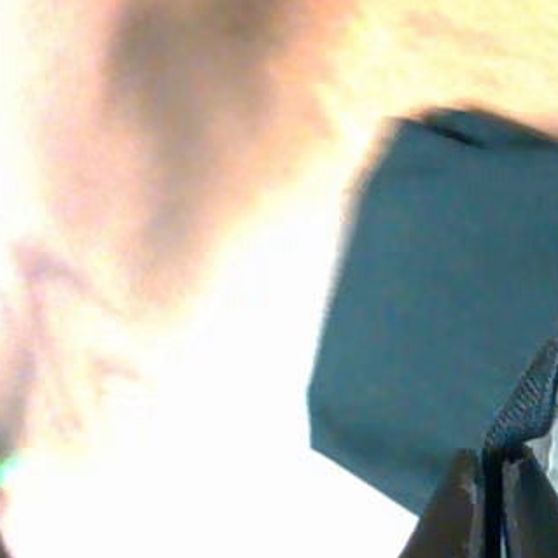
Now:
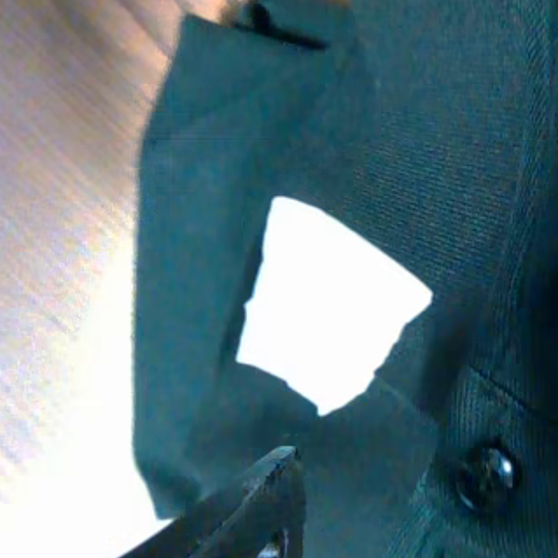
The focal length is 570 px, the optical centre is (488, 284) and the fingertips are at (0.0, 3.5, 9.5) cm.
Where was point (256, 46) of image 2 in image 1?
[448, 142]
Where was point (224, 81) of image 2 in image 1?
[426, 160]
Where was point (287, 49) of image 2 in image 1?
[467, 147]
